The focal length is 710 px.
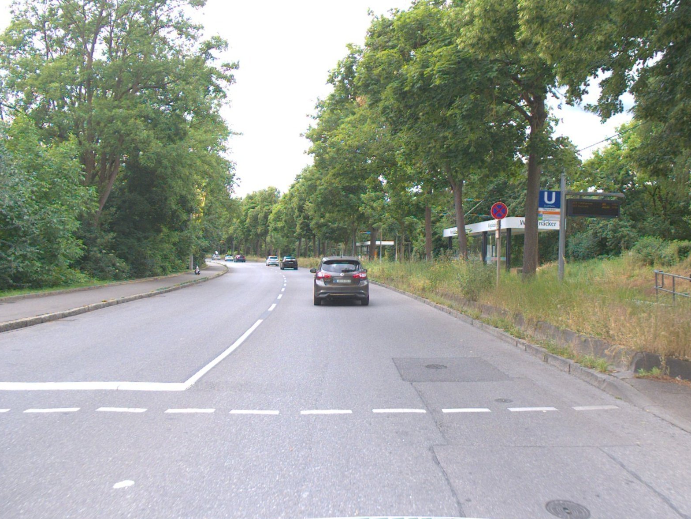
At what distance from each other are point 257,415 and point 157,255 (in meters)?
38.8

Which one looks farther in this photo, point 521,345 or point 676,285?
point 676,285

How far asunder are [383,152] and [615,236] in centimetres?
2710

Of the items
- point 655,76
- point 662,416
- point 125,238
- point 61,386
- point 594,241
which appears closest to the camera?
point 662,416

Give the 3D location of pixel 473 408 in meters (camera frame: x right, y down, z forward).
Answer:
(1.35, 1.49, 7.47)

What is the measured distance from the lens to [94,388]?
28.4 ft

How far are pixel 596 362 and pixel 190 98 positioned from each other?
32.4 metres

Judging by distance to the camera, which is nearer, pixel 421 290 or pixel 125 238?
pixel 421 290

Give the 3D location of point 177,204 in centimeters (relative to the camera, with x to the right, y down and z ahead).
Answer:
(-983, -307, 4213)

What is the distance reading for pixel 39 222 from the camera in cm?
2549

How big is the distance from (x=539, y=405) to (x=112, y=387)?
5012mm

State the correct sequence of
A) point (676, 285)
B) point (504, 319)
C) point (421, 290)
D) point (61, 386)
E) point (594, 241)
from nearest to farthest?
1. point (61, 386)
2. point (504, 319)
3. point (676, 285)
4. point (421, 290)
5. point (594, 241)

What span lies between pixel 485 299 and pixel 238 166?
5919cm

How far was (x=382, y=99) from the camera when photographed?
20.7m

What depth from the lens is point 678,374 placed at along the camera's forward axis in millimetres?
7764

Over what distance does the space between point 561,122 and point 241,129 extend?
1150 inches

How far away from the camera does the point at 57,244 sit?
91.0ft

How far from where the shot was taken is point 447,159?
1771 centimetres

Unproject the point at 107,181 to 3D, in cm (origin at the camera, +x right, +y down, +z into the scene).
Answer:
(-1290, -404, 3907)

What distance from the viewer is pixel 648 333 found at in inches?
351

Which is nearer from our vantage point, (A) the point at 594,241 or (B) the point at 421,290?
(B) the point at 421,290

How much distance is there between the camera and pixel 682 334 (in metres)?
8.79

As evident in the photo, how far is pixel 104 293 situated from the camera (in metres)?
27.0
